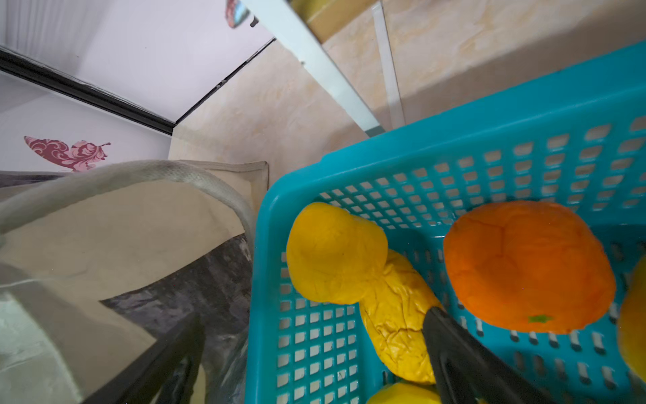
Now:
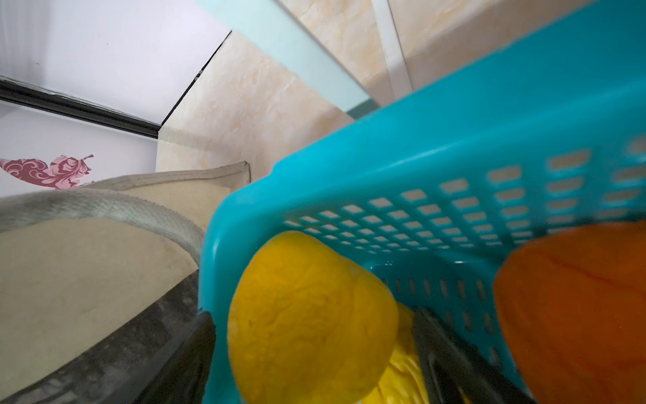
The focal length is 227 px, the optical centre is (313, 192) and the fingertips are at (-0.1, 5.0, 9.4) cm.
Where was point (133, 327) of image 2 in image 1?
[190, 269]
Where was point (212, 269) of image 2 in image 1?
[267, 223]
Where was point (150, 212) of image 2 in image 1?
[218, 185]
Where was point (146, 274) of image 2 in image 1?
[198, 234]
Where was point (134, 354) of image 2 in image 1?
[191, 287]
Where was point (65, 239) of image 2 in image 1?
[147, 199]
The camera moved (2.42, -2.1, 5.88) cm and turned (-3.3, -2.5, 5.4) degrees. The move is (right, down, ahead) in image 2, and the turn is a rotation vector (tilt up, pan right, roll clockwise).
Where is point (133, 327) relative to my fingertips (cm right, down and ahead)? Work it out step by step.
Match in image 1: (190, 269)
Lens distortion: small
With the camera's turn undone = (190, 269) rotated by (3.3, 2.5, -5.4) degrees = (211, 263)
Parallax in x = 211 − 133 = 78 px
Pixels from centre = 211 − 313 = -102 px
Depth = (focal length × move right − pixels from centre × move ahead) / parallax = (227 × 2.42 − (-102) × 5.88) / 78 = (549.34 − (-599.76)) / 78 = 1149.1 / 78 = 14.7 cm
Right of the camera ≈ -11.6 cm
Down from the camera ≈ 8.2 cm
Offset = (right, down, depth) − fingertips = (-11.6, 8.2, 14.7) − (-0.1, 5.0, 9.4) = (-11.5, 3.2, 5.3) cm
Would closing now pinch that exact spot? no
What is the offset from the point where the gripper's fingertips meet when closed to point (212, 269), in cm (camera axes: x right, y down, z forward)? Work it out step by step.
Match in image 1: (267, 223)
Lens distortion: small
With the camera's turn undone = (267, 223) rotated by (3.3, 2.5, -5.4) degrees = (280, 213)
Parallax in x = 280 − 212 = 68 px
Pixels from centre = 280 − 313 = -33 px
Depth = (focal length × move right − pixels from centre × move ahead) / parallax = (227 × 2.42 − (-33) × 5.88) / 68 = (549.34 − (-194.04)) / 68 = 743.38 / 68 = 10.9 cm
Right of the camera ≈ -4.8 cm
Down from the camera ≈ 3.5 cm
Offset = (right, down, depth) − fingertips = (-4.8, 3.5, 10.9) − (-0.1, 5.0, 9.4) = (-4.7, -1.5, 1.5) cm
Would closing now pinch that exact spot? no
